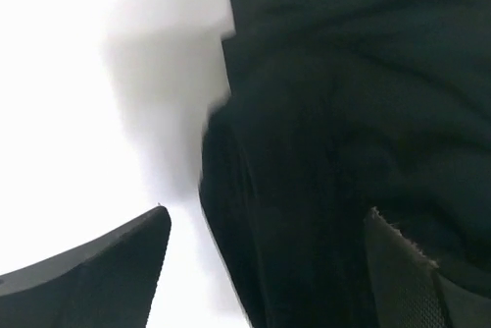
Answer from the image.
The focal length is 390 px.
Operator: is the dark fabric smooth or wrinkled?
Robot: a bit wrinkled
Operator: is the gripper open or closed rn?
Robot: It's open, with the two fingers well apart.
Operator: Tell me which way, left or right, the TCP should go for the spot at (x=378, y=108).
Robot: Right.
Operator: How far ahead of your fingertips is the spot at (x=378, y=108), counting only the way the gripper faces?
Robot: 75 millimetres.
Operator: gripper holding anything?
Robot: It doesn't look like it's gripping anything; the black cloth is just lying in front of the open fingers.
